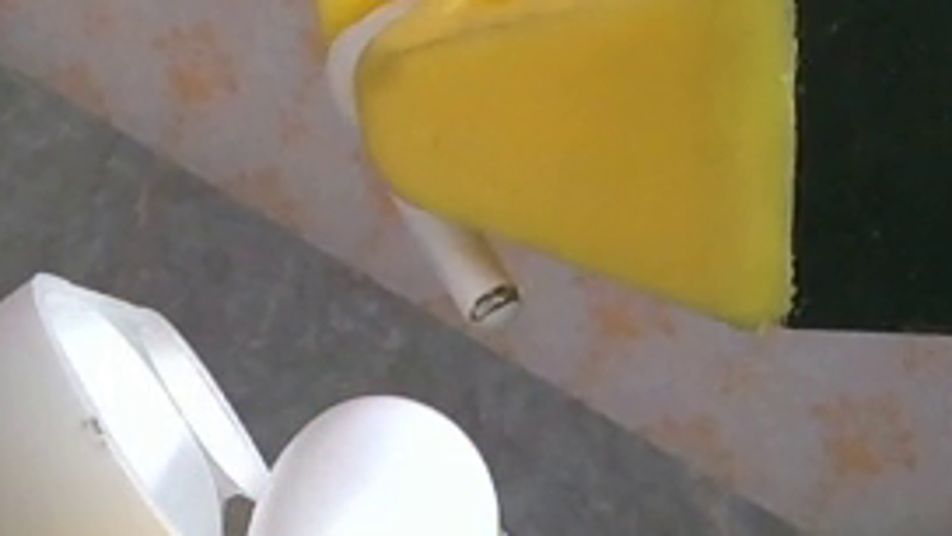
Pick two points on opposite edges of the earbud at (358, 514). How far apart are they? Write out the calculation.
Physical span ≈ 1.4 cm
Edges: (253, 514), (495, 514)
Apparent span = 495 - 253 = 242 px
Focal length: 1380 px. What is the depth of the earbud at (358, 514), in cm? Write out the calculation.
Depth = focal length · physical span / apparent span = 1380 · 1.4 / 242 = 8.0 cm
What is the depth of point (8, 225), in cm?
65.8
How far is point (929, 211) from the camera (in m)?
0.114
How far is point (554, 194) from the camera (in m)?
0.119
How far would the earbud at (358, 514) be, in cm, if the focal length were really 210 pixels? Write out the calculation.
Depth = focal length · physical span / apparent span = 210 · 1.4 / 242 = 1.2 cm
